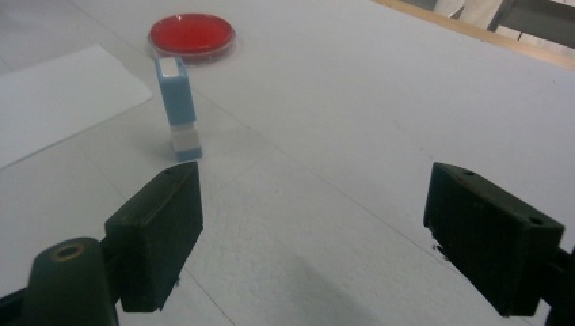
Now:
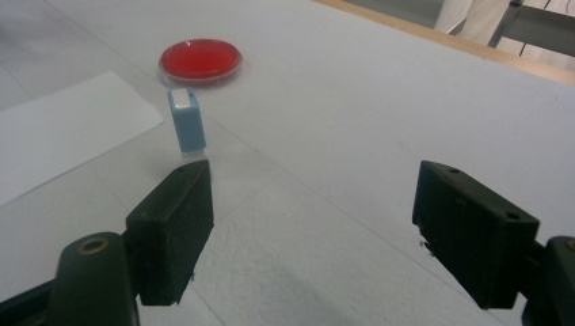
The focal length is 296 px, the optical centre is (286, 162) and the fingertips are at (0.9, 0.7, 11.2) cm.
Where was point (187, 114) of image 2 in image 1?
[175, 83]
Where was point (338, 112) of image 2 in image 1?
[334, 91]
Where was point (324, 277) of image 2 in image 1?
[317, 254]
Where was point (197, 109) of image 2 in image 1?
[186, 79]
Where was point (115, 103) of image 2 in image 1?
[102, 78]
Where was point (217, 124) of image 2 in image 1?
[208, 100]
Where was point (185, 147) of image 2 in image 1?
[173, 120]
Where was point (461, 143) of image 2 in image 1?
[459, 125]
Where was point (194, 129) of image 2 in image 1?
[183, 100]
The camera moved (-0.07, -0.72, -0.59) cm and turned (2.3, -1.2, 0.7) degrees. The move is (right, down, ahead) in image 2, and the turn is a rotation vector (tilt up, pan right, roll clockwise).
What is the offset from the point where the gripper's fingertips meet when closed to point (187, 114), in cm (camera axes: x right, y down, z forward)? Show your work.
In image 1: (175, 83)
Lens distortion: small
Corrected for the turn = (175, 83) rotated by (-2.3, 1.2, -0.7) degrees = (182, 97)
Disparity in y = 97 - 114 = -17 px
Pixels from centre = 97 - 162 = -65 px
Depth = (focal length * move down - pixels from centre * move ahead) / disparity = (296 * (-0.72) - (-65) * (-0.59)) / (-17) = (-213.12 - 38.35) / (-17) = -251.47 / (-17) = 14.8 cm
Right of the camera = (x - centre x) * depth / focal length = (187 - 286) * 14.8 / 296 = -5.0 cm
Down from the camera = (y - centre y) * depth / focal length = (114 - 162) * 14.8 / 296 = -2.4 cm
Offset = (right, down, depth) - fingertips = (-5.0, -2.4, 14.8) - (0.9, 0.7, 11.2) = (-5.9, -3.1, 3.6) cm
Between the fingers? no
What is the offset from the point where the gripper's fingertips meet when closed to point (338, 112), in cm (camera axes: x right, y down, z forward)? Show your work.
In image 1: (334, 91)
Lens distortion: small
Corrected for the turn = (334, 91) rotated by (-2.3, 1.2, -0.7) degrees = (339, 103)
Disparity in y = 103 - 112 = -9 px, too small to triangulate
Estimated depth ~ 25.8 cm
Right of the camera = (x - centre x) * depth / focal length = (338 - 286) * 25.8 / 296 = 4.5 cm
Down from the camera = (y - centre y) * depth / focal length = (112 - 162) * 25.8 / 296 = -4.4 cm
Offset = (right, down, depth) - fingertips = (4.5, -4.4, 25.8) - (0.9, 0.7, 11.2) = (3.6, -5.1, 14.6) cm
Between the fingers? no
